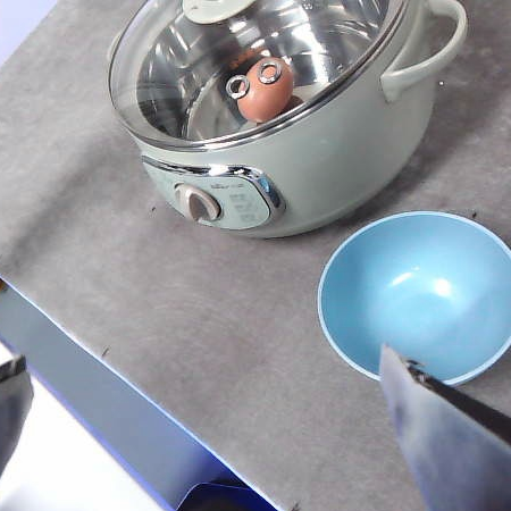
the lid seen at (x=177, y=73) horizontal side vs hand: left
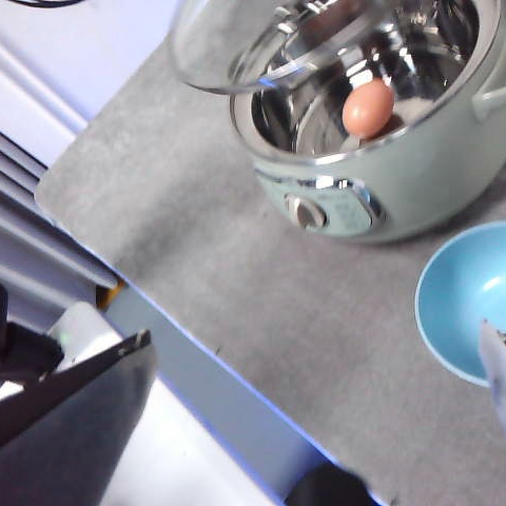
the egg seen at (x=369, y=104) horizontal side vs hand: right
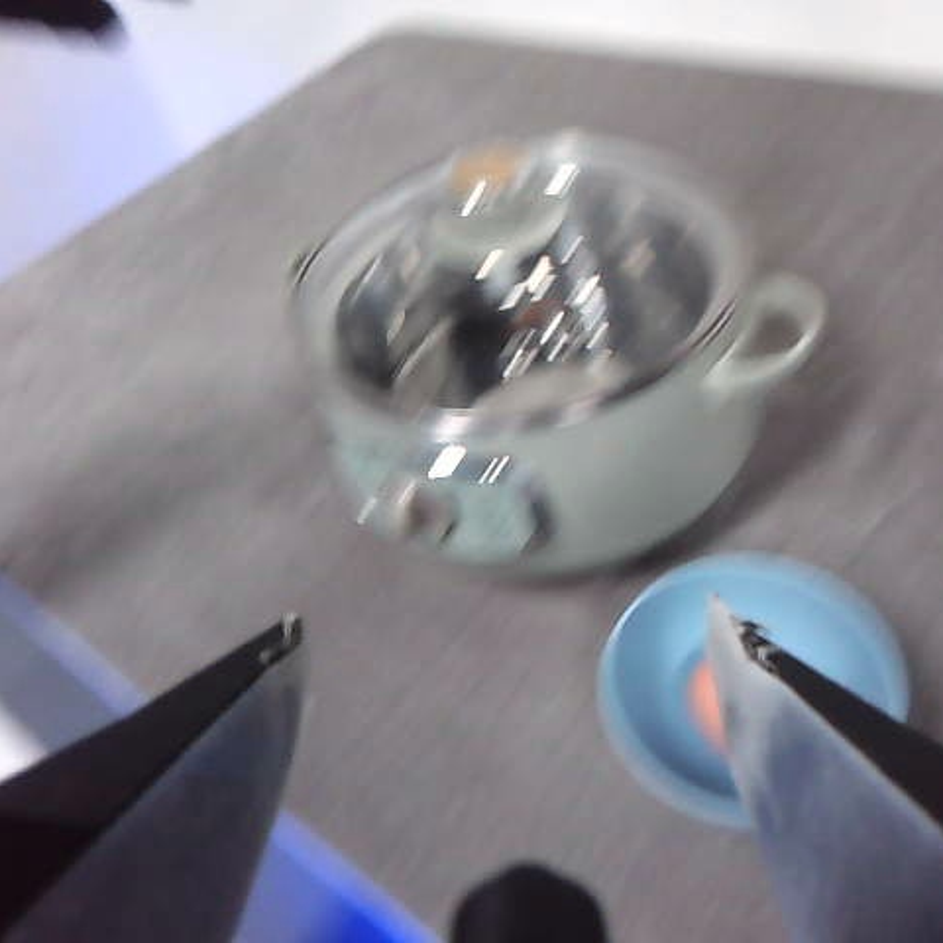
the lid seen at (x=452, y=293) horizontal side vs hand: left
